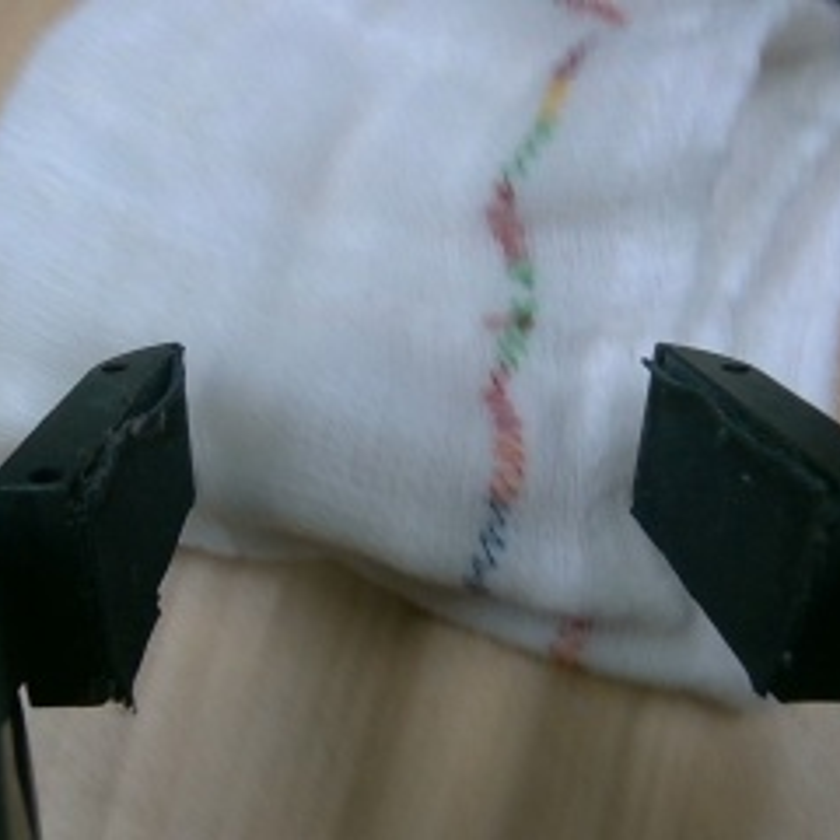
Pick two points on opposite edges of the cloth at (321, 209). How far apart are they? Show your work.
Real size: about 15.3 cm
Endpoints: (0, 116), (837, 359)
Apparent size = sqrt((837 - 0)^2 + (359 - 116)^2) = 872 px
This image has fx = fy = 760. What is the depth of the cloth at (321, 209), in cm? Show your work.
Distance from the camera = focal length * real size / apparent size = 760 * 15.3 / 872 = 13.3 cm
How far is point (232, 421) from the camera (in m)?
0.114
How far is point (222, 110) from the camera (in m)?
0.139
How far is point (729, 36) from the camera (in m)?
0.118
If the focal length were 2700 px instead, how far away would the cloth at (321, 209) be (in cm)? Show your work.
Distance from the camera = focal length * real size / apparent size = 2700 * 15.3 / 872 = 47.4 cm
